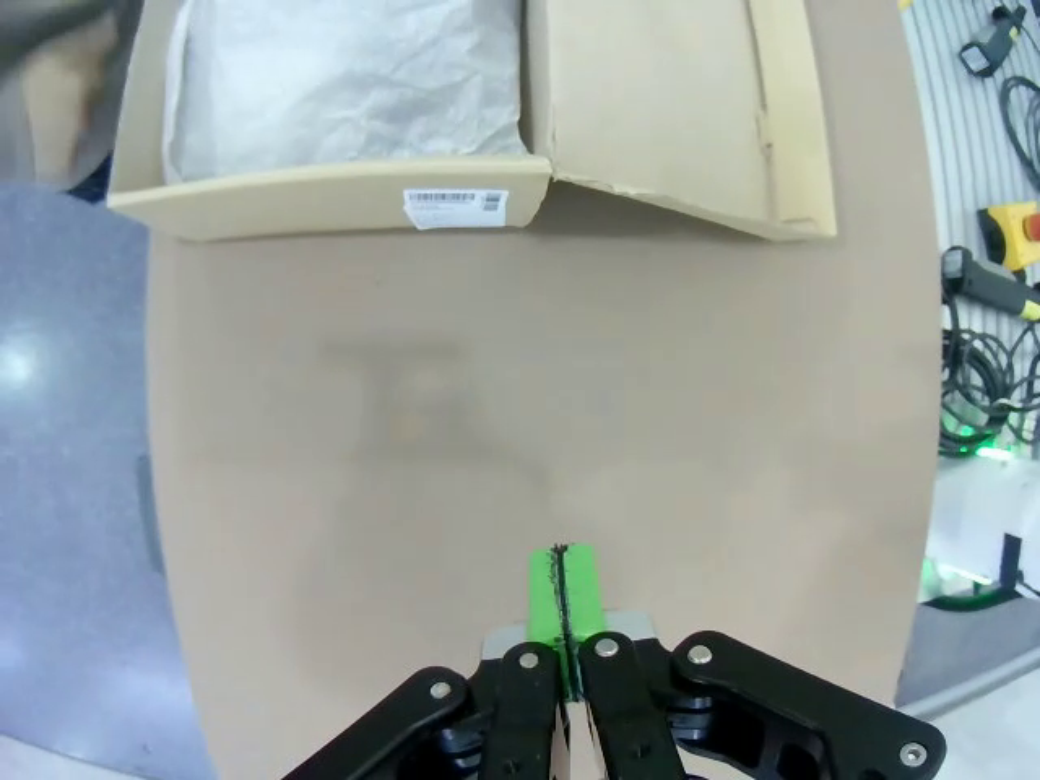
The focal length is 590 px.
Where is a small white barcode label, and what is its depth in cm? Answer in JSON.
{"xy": [457, 205], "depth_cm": 27.9}
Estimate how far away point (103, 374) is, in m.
1.186
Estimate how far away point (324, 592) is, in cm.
36.6
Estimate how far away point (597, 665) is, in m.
0.097
